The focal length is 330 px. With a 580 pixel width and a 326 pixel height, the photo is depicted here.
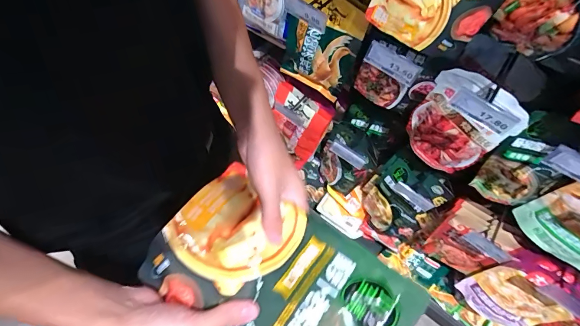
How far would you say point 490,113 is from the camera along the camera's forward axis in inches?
22.15

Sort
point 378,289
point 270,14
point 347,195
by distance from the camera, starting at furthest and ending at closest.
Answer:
point 347,195 → point 270,14 → point 378,289

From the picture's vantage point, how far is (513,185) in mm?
760

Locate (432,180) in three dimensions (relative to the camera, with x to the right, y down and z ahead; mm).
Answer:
(396, 47, 964)

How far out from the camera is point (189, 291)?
341mm

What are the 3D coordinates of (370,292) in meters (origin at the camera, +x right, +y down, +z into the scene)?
(0.077, 0.126, 0.334)

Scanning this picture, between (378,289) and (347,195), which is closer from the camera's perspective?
(378,289)

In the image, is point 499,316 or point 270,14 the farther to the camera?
point 499,316

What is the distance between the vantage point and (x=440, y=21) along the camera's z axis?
530 mm

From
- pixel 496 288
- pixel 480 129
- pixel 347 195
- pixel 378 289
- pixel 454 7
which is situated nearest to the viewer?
pixel 378 289

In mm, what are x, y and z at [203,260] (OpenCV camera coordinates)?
(-94, 105, 349)

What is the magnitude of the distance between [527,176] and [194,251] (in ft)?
2.32

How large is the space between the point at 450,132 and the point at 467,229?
314 millimetres

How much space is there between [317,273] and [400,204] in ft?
2.36

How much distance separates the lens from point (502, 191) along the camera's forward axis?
0.79 meters

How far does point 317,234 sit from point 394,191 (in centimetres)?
67.1

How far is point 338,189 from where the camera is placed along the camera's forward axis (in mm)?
1135

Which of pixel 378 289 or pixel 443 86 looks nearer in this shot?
pixel 378 289

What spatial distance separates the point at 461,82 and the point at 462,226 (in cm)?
42.7

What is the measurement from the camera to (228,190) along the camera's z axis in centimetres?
39.5

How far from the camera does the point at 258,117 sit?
14.20 inches

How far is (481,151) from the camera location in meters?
0.73

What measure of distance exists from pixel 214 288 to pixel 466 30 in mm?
533
